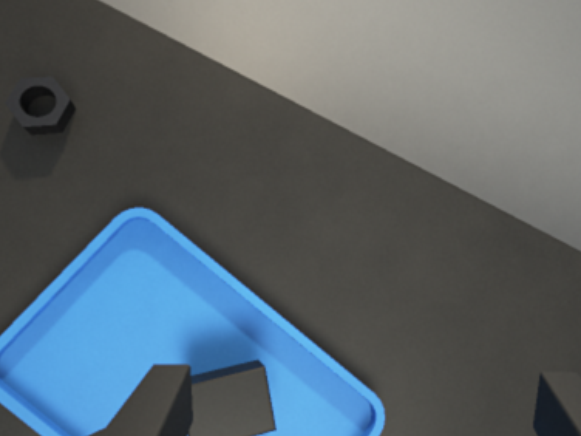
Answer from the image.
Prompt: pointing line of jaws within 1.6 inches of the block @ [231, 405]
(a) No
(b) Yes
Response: a

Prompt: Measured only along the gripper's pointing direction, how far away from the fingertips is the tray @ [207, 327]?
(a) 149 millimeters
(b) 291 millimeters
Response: a

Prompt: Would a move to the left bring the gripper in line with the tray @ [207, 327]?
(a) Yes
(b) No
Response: a

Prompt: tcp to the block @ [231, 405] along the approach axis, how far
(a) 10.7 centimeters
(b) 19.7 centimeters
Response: a

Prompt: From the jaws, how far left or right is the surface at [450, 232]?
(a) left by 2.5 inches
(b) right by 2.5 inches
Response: b

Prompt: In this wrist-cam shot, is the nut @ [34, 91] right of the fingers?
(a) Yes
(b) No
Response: b

